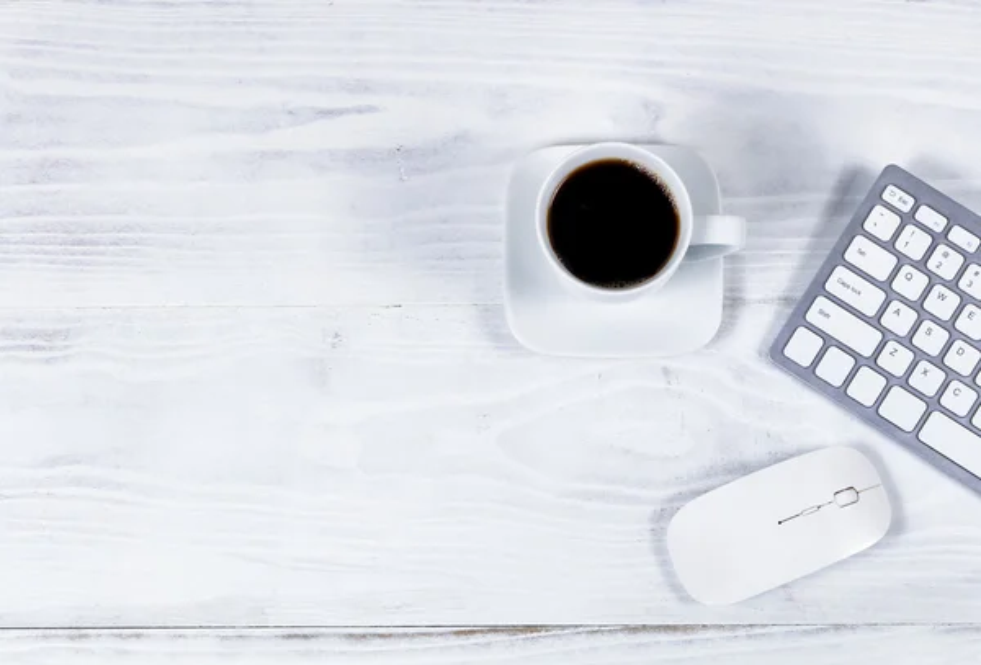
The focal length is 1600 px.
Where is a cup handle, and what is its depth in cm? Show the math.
Position in the image: (715, 237)
Edges: (685, 254), (744, 223)
Size in the image = sqrt((744 - 685)**2 + (254 - 223)**2) = 67 px
True size ~ 3.0 cm
Distance from the camera = focal length * true size / size in the image = 1600 * 3.0 / 67 = 71.6 cm
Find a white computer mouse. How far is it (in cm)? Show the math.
Position in the image: (779, 525)
Edges: (674, 566), (882, 484)
Size in the image = sqrt((882 - 674)**2 + (566 - 484)**2) = 224 px
True size ~ 10.9 cm
Distance from the camera = focal length * true size / size in the image = 1600 * 10.9 / 224 = 77.9 cm
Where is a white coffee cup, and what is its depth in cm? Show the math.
Position in the image: (689, 224)
Edges: (538, 193), (743, 244)
Size in the image = sqrt((743 - 538)**2 + (244 - 193)**2) = 211 px
True size ~ 9.6 cm
Distance from the camera = focal length * true size / size in the image = 1600 * 9.6 / 211 = 72.8 cm
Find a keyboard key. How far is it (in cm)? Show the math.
Position in the image: (844, 325)
Edges: (811, 306), (875, 347)
Size in the image = sqrt((875 - 811)**2 + (347 - 306)**2) = 76 px
True size ~ 3.7 cm
Distance from the camera = focal length * true size / size in the image = 1600 * 3.7 / 76 = 77.9 cm
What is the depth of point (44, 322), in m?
0.803
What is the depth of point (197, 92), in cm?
81.1
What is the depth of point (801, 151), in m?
0.806
